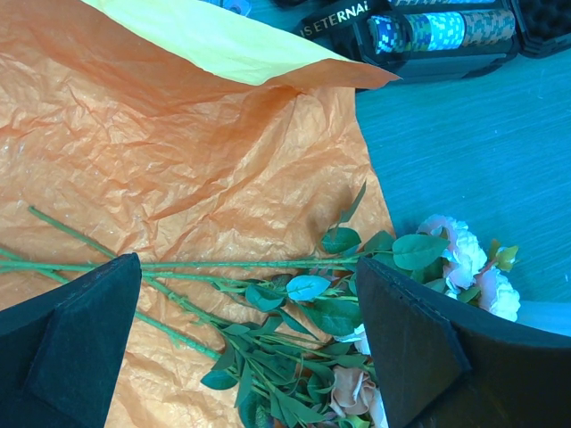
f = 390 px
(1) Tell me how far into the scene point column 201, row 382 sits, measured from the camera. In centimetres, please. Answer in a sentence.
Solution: Point column 201, row 382 has a depth from the camera of 34 centimetres.
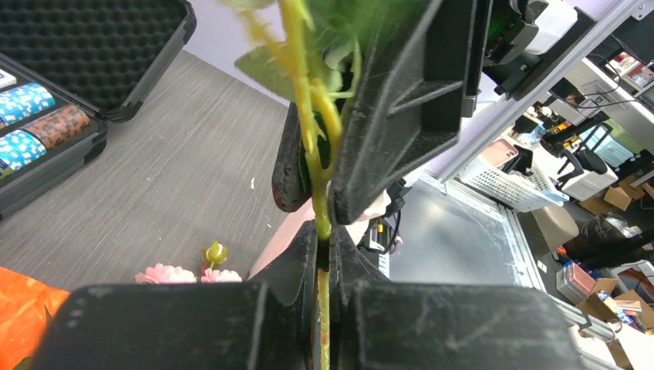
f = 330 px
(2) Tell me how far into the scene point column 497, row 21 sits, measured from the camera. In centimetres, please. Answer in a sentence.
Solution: Point column 497, row 21 has a depth from the camera of 23 centimetres.
